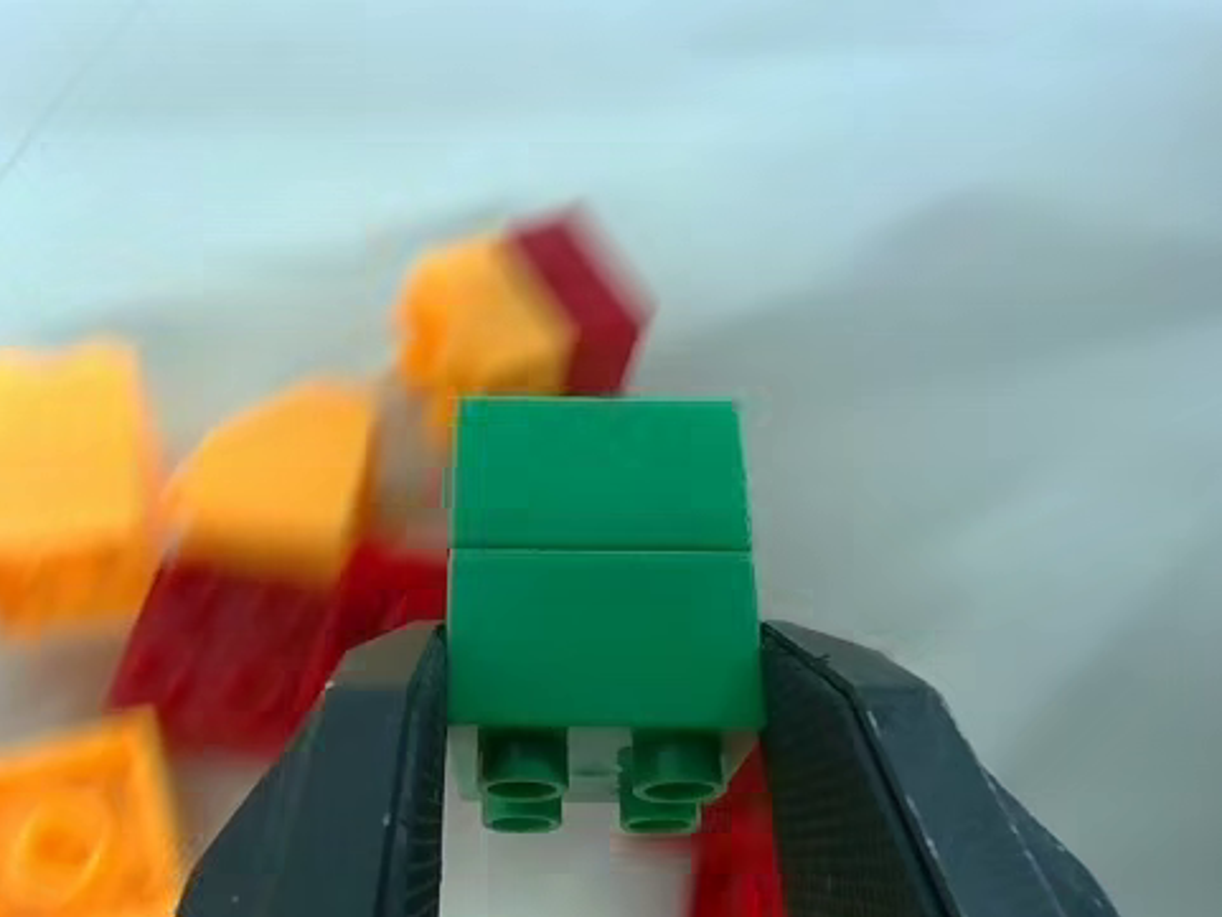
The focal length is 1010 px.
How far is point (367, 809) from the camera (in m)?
0.066
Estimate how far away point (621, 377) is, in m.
0.196
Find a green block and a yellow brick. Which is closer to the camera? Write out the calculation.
Green block: at (555, 473), depth ≈ 10.3 cm
Yellow brick: at (57, 831), depth ≈ 13.6 cm
Depths: 10.3 < 13.6
Answer: green block
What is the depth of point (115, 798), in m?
0.140
